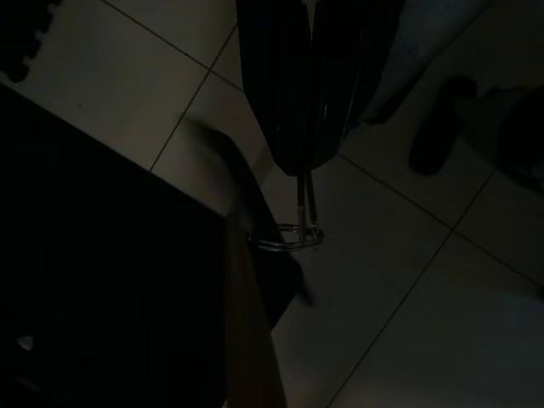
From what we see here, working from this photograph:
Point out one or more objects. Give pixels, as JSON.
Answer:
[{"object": "keys", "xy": [294, 231]}]

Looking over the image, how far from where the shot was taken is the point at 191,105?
0.644 m

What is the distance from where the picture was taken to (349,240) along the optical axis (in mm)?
634

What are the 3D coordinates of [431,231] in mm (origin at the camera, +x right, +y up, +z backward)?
(291, -58, -628)

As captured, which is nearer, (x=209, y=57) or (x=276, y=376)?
(x=276, y=376)

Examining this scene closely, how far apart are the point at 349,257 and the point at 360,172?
0.523 feet

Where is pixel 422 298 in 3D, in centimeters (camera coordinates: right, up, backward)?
(28.3, -18.5, -64.4)

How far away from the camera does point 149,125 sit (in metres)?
0.650

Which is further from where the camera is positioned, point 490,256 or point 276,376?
point 490,256

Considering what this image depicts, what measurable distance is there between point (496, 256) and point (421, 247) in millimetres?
134

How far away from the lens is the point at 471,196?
1.978 feet

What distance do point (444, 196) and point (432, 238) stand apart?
0.266ft

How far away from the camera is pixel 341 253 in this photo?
2.083ft

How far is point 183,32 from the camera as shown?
2.100 feet

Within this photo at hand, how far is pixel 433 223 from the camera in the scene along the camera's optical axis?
0.624 m

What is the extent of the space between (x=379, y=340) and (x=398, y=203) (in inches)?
10.33

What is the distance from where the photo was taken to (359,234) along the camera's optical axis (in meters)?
0.634
